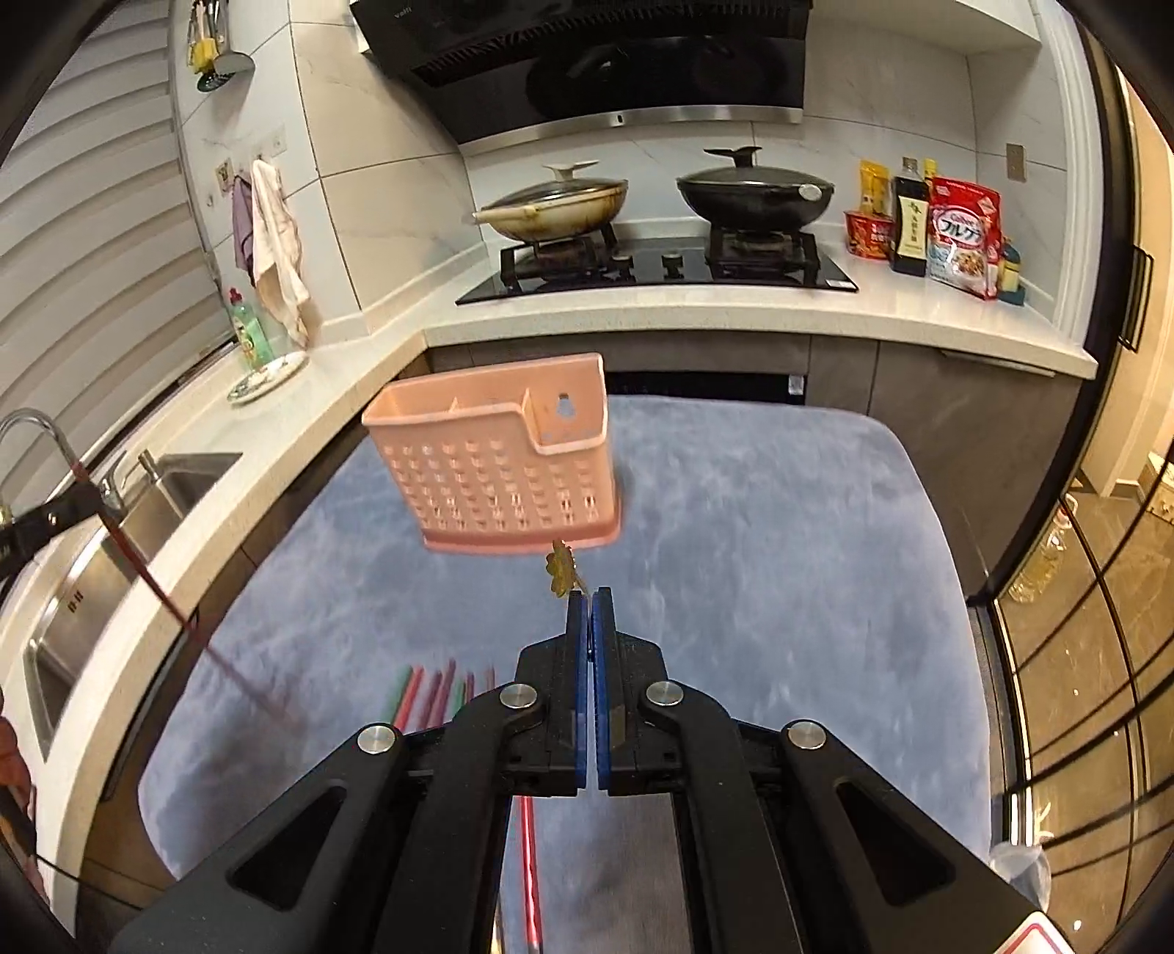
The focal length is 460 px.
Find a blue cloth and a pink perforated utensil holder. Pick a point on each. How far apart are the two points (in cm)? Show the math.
Blue cloth: pixel (780, 551), depth ≈ 35.1 cm
Pink perforated utensil holder: pixel (499, 459), depth ≈ 33.1 cm
Offset in the image plane ≈ 23.6 cm
Depth offset = 35.1 - 33.1 = 2.0 cm
Straight-line distance = √(offset in the image plane² + depth offset²) = √(23.6² + 2.0²) = 23.7 cm
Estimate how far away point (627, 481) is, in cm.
44.6
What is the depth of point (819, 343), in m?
0.628
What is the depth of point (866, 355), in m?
0.614
